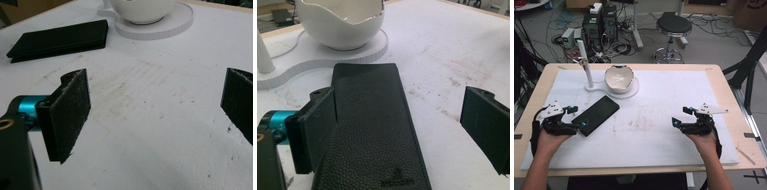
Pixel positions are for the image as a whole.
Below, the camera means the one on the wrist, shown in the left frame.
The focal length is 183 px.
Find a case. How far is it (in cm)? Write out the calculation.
Position in the image: (59, 39)
Opposite edges: (11, 49), (106, 33)
Span in pixels = sqrt((106 - 11)^2 + (49 - 33)^2) = 96 px
Real span ≈ 18.9 cm
Depth = focal length * real span / span in pixels = 183 * 18.9 / 96 = 36.0 cm
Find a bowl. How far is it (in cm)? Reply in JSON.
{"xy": [144, 3], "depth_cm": 30.3}
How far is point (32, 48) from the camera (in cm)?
33.9
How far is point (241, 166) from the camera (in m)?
0.158
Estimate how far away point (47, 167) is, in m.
0.181
